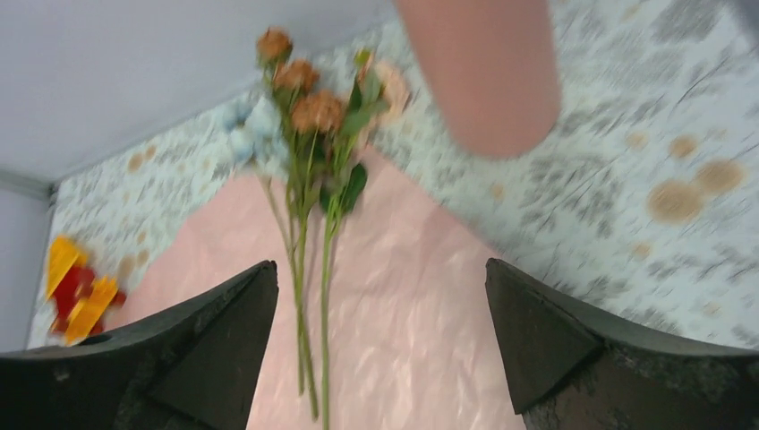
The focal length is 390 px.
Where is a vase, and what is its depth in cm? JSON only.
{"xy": [481, 39], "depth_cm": 26.4}
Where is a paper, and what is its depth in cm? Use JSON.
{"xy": [417, 380], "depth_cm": 38.3}
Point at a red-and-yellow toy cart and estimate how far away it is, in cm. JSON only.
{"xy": [85, 295], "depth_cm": 56.9}
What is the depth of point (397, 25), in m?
0.544
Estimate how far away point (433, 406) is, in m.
0.370
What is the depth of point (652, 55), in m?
0.388
